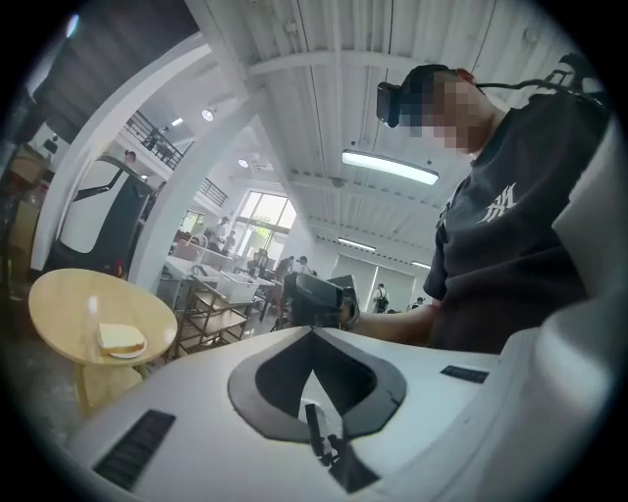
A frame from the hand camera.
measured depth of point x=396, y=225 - 2.715 m
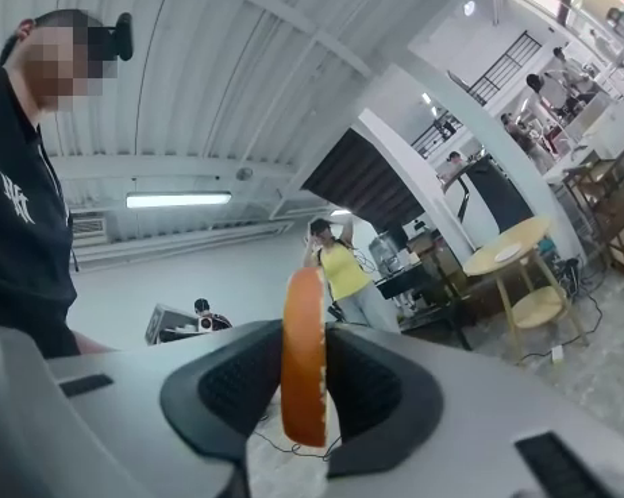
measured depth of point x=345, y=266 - 1.453 m
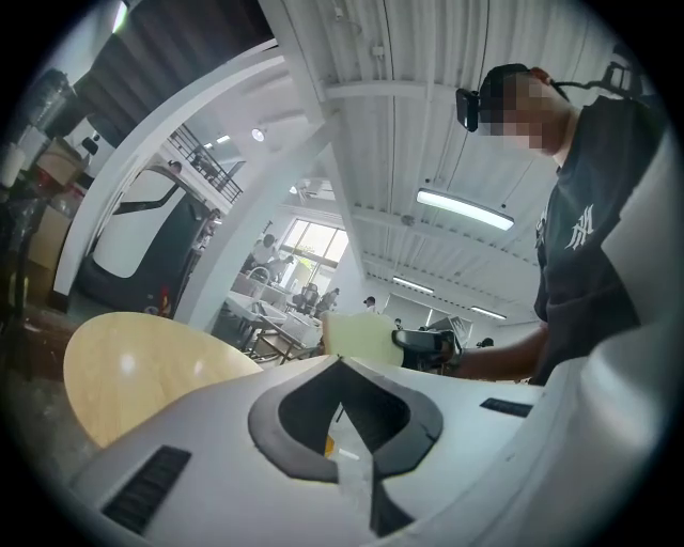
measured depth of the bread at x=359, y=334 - 0.206 m
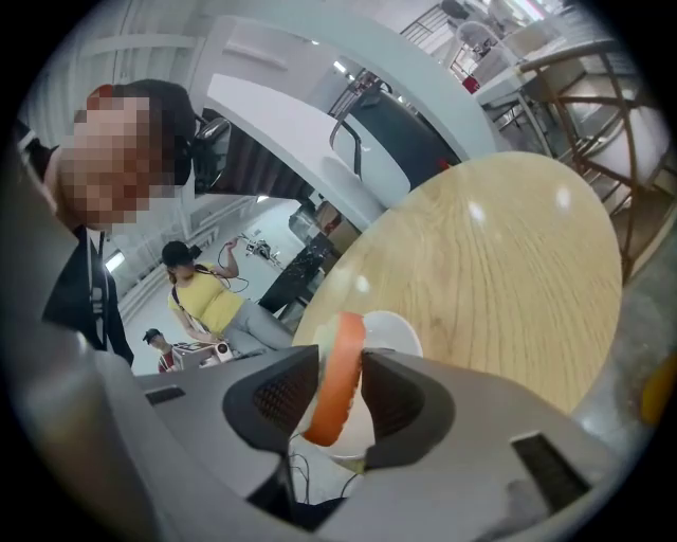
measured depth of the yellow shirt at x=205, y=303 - 0.733 m
